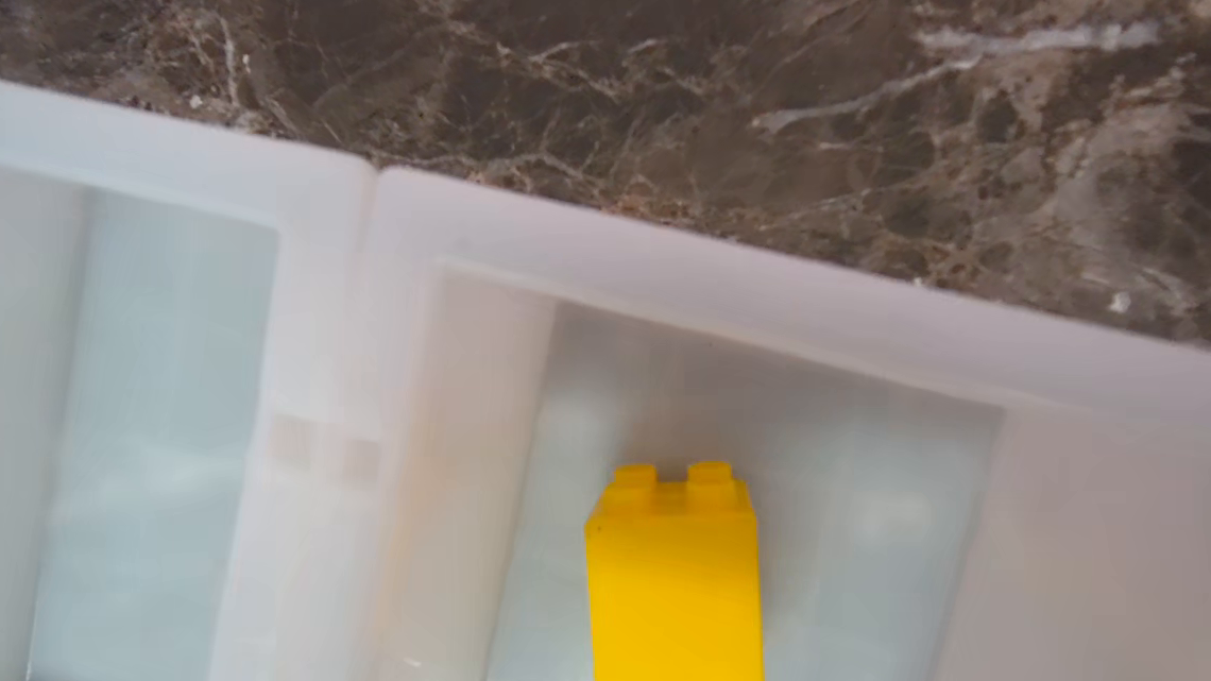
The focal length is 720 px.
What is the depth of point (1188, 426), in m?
0.08
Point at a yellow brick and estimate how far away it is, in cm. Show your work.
Position in the image: (676, 626)
Endpoints: (591, 604), (758, 596)
Size in the image = √((758 - 591)² + (604 - 596)²) = 167 px
Physical size ≈ 3.1 cm
Distance from the camera = focal length · physical size / size in the image = 720 · 3.1 / 167 = 13.4 cm
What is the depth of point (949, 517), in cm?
15.5
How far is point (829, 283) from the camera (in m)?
0.08
